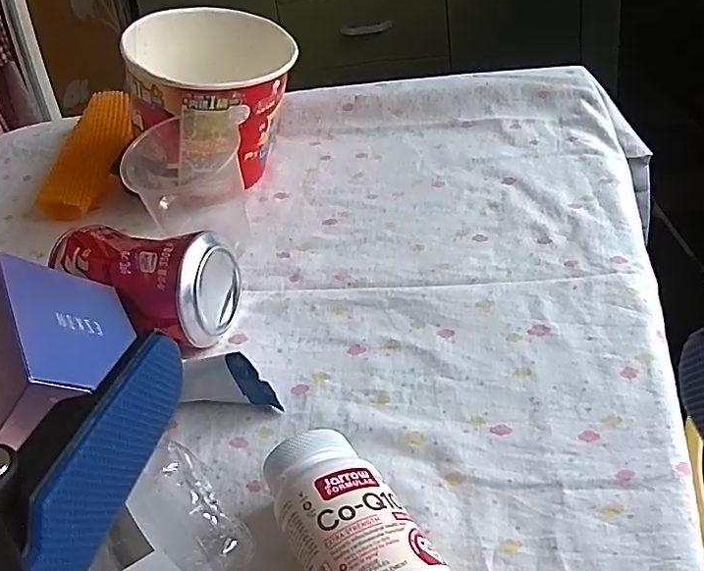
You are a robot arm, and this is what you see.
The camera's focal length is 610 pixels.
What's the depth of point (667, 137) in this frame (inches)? around 45.3 inches
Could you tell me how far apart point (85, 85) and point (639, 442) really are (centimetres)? around 134.3 centimetres
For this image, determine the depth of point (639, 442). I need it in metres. around 0.246 metres
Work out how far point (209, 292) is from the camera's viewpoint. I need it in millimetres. around 316 millimetres
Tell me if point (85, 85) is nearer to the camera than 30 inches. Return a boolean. false
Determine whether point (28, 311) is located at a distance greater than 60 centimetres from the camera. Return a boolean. false
